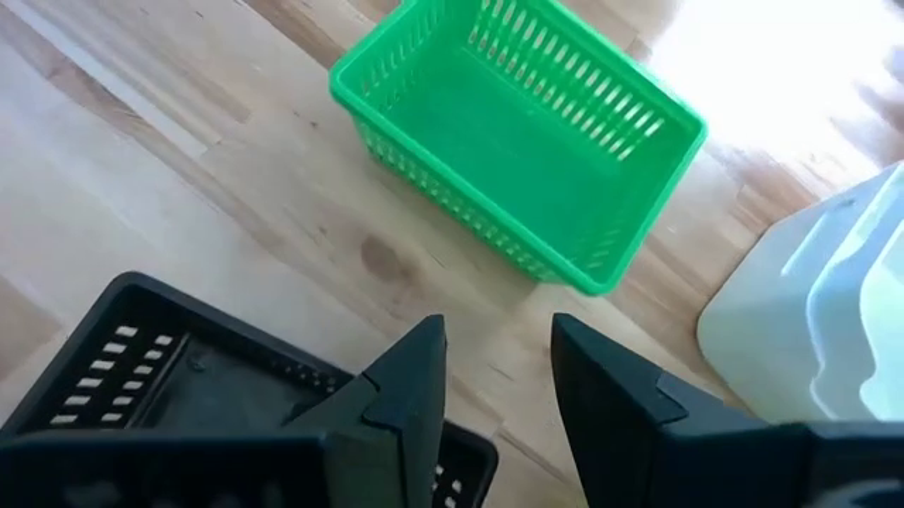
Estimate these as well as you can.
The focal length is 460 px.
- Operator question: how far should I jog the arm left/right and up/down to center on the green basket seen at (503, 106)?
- 1.6 centimeters to the right / 4.3 centimeters up
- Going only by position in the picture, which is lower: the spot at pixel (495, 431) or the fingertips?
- The spot at pixel (495, 431)
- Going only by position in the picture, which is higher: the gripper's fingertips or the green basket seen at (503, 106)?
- The green basket seen at (503, 106)
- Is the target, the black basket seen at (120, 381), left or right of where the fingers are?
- Left
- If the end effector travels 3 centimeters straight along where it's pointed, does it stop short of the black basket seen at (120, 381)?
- Yes
